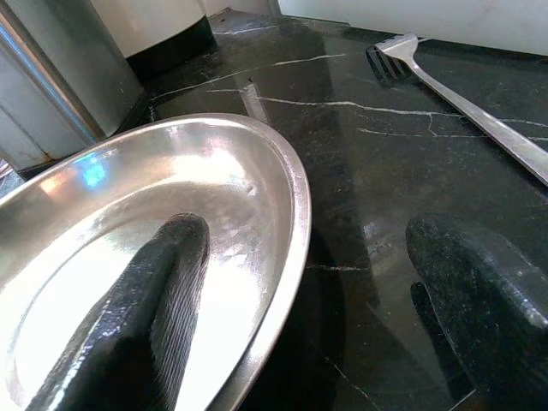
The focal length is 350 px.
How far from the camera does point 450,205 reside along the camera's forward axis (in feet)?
0.452

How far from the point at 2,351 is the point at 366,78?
0.255 meters

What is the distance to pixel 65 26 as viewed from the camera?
25.0 cm

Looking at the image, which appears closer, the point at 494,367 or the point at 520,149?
the point at 494,367

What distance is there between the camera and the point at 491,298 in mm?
64

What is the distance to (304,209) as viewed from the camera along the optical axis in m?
0.114

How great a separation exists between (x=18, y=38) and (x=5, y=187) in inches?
5.26

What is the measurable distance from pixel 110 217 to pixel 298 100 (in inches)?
5.86

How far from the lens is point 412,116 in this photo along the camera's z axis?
0.190 metres

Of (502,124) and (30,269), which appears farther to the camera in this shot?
(30,269)

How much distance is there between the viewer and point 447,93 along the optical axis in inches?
7.49

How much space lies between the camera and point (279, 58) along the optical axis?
0.327 meters

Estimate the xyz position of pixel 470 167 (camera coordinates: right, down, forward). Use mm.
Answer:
(87, -15, 149)

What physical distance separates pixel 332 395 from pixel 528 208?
98 millimetres

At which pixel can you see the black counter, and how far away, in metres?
(367,170), 0.168 metres

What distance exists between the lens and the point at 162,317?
0.209 ft

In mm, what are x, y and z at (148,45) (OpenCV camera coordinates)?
(-142, -179, 390)

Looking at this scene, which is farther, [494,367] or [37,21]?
[37,21]
